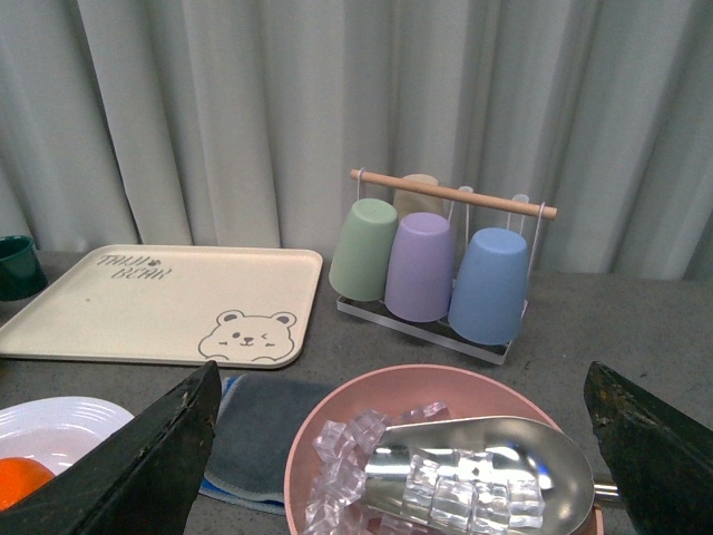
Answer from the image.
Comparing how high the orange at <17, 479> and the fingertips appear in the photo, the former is lower.
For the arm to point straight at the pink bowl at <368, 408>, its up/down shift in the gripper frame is 0.207 m down.
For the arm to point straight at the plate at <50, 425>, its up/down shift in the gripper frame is 0.260 m down.
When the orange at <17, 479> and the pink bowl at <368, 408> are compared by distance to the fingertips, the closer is the pink bowl.
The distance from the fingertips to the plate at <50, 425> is 0.446 m.
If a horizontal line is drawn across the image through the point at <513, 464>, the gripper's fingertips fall above it.
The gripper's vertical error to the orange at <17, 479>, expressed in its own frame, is 0.227 m down.
